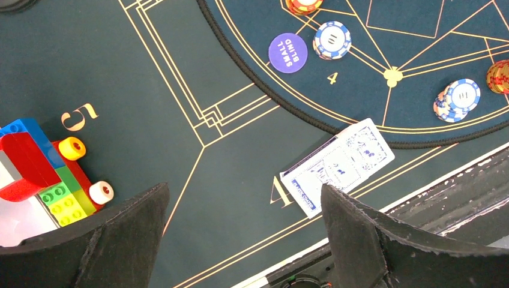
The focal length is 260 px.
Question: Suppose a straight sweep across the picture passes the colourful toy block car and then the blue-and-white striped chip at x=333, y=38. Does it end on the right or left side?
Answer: right

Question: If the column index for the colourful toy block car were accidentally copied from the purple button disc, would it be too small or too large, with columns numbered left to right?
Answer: too large

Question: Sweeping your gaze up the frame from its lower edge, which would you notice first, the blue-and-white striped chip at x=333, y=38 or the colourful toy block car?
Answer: the colourful toy block car

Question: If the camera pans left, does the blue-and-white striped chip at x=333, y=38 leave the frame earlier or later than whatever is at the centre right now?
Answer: earlier

